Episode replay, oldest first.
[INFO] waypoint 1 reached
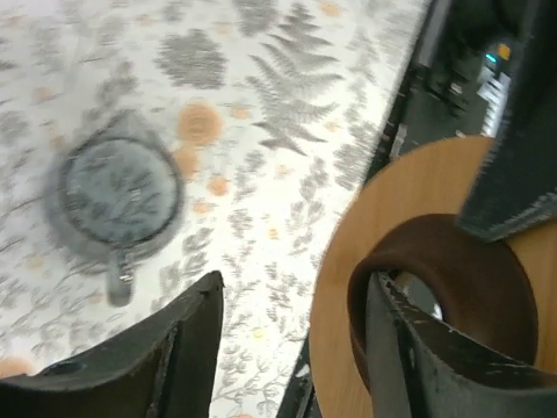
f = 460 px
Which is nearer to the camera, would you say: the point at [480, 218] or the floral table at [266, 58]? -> the point at [480, 218]
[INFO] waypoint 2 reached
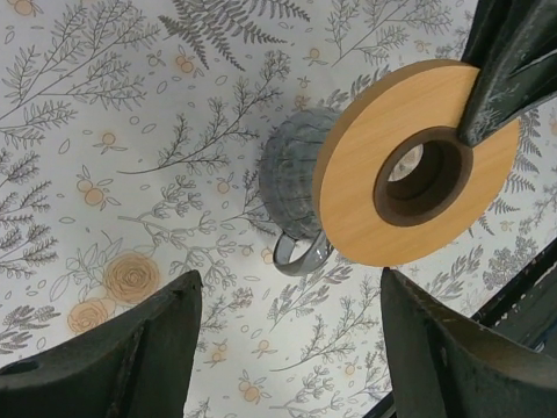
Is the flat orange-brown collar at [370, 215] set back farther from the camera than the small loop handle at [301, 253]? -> no
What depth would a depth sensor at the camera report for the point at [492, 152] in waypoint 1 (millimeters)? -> ~125 mm
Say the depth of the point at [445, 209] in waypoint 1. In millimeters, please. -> ~142 mm
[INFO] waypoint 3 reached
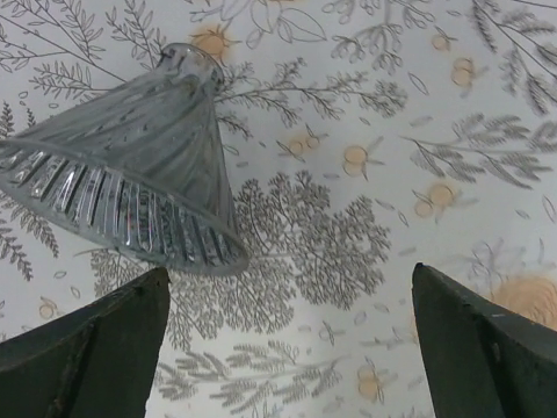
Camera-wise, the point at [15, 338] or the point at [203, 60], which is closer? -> the point at [15, 338]
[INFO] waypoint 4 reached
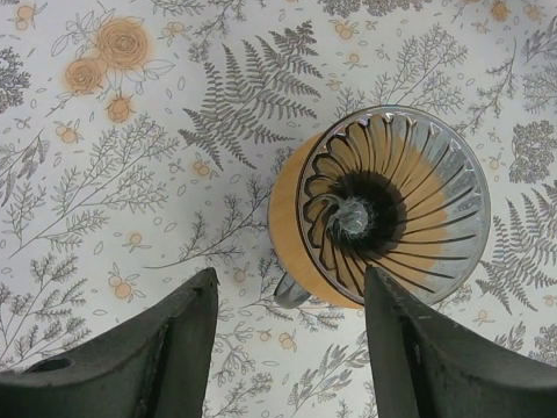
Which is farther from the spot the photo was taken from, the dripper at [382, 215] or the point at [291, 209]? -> the dripper at [382, 215]
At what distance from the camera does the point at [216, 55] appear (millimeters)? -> ~397 mm
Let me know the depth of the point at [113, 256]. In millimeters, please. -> ~367 mm
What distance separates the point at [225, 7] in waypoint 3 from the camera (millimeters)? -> ~233 mm
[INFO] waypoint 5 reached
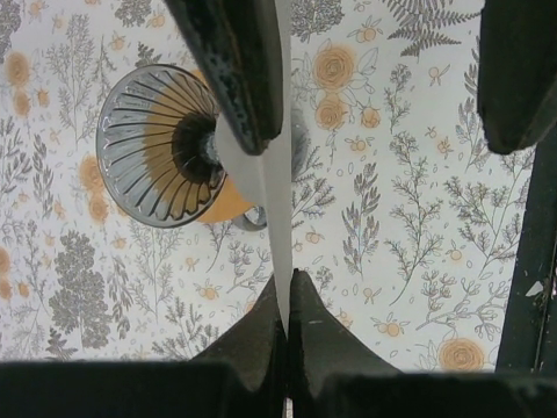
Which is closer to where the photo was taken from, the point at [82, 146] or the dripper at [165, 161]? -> the dripper at [165, 161]
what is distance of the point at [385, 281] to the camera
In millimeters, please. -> ~424 mm
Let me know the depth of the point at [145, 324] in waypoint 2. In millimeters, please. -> ~96 mm
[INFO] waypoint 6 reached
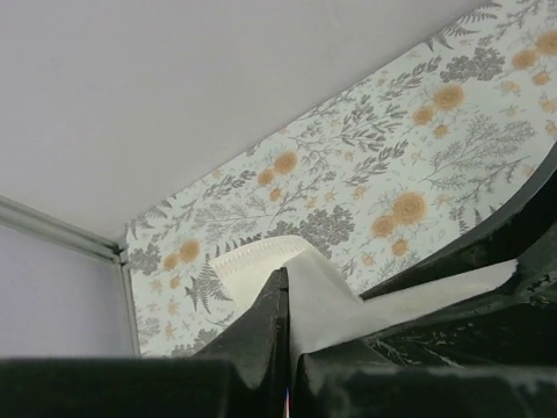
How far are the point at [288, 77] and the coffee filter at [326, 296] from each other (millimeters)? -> ~612 mm
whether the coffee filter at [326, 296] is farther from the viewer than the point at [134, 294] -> no
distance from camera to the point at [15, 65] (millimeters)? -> ~556 mm
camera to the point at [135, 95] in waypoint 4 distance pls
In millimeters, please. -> ~383 mm
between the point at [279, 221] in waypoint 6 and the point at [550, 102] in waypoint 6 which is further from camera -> the point at [279, 221] in waypoint 6
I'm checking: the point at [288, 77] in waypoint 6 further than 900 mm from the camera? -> no
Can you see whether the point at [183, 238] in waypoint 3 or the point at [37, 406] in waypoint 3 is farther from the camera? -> the point at [183, 238] in waypoint 3
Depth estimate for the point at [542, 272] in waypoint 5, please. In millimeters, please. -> ~372 mm
